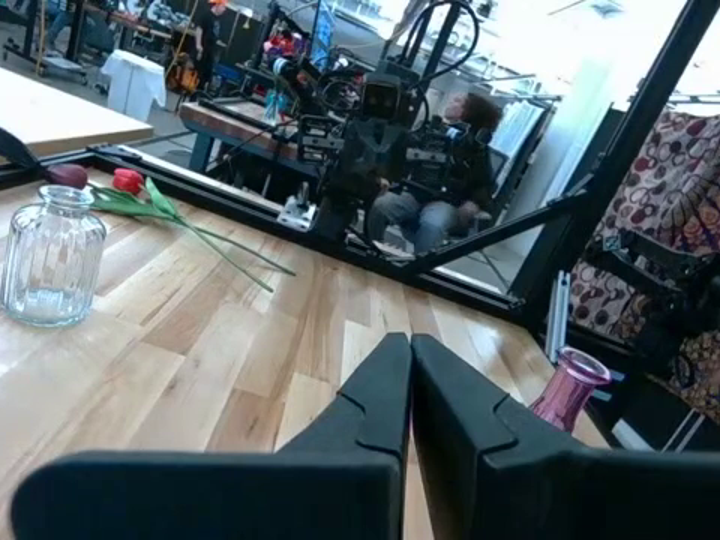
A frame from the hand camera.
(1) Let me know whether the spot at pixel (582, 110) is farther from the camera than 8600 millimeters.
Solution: No
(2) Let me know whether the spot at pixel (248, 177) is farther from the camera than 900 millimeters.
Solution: Yes
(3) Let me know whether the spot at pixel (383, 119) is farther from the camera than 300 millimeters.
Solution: Yes
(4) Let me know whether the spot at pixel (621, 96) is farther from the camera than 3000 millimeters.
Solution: Yes
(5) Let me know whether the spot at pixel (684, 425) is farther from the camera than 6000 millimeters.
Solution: No
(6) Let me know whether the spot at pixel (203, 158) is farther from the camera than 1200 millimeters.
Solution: Yes
